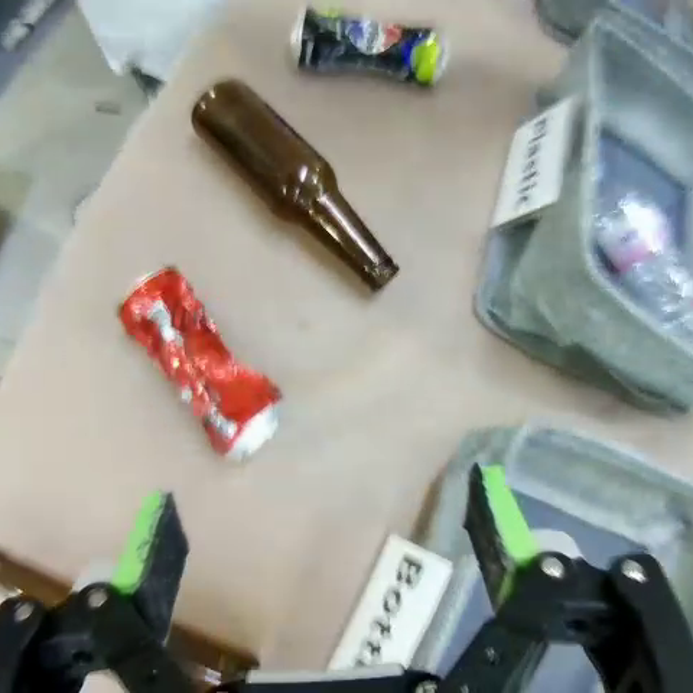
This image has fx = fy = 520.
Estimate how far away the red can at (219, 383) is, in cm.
32.8
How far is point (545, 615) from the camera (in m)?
0.079
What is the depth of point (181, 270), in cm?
37.0
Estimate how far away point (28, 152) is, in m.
1.361
